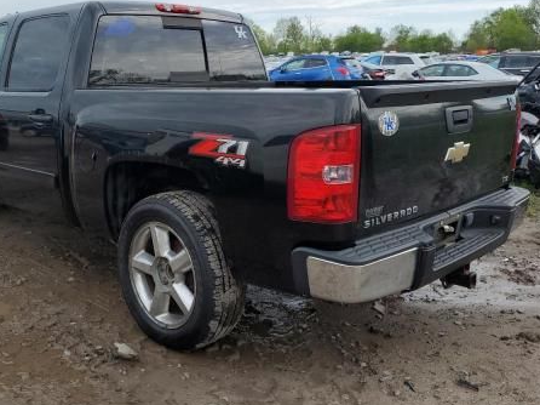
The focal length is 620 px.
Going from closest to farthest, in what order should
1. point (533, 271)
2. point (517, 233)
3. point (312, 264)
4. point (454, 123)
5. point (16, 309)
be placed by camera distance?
point (312, 264)
point (454, 123)
point (16, 309)
point (533, 271)
point (517, 233)

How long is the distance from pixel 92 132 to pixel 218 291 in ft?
4.22

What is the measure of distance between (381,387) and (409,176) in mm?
1052

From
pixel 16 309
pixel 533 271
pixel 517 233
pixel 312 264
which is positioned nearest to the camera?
pixel 312 264

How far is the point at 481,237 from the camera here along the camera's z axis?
3596 millimetres

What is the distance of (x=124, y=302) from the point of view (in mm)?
4038

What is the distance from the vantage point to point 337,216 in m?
2.73

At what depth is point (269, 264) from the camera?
2953mm

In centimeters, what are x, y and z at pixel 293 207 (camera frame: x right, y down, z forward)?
(10, 2, 277)

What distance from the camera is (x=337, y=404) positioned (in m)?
3.01

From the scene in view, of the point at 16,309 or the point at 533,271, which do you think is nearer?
the point at 16,309

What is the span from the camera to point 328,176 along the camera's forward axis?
269 cm

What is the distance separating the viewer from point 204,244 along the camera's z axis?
307cm

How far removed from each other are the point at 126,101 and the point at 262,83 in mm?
1674

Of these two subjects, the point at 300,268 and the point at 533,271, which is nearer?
the point at 300,268

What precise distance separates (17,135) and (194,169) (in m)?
1.77

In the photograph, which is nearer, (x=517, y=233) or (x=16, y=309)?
(x=16, y=309)

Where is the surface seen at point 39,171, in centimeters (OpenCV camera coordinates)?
(-155, -21, 409)

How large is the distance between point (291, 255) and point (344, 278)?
276 mm

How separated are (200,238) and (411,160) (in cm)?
108

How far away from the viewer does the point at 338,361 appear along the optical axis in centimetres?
342

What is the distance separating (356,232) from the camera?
2.82m

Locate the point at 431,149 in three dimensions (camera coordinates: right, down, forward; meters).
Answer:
(0.80, -0.26, 3.15)
